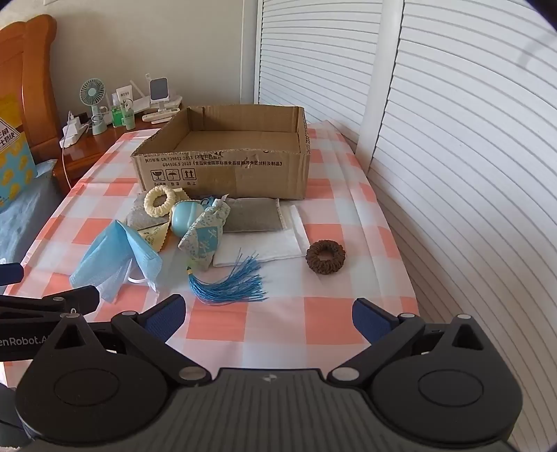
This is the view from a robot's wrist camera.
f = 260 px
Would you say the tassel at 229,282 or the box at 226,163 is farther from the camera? The box.
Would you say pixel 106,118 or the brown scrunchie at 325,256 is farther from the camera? Pixel 106,118.
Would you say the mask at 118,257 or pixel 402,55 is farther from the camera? Pixel 402,55.
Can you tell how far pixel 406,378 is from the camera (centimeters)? Roughly 5.0 cm.
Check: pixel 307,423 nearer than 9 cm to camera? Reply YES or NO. YES.
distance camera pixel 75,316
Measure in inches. Roughly 2.8 in.
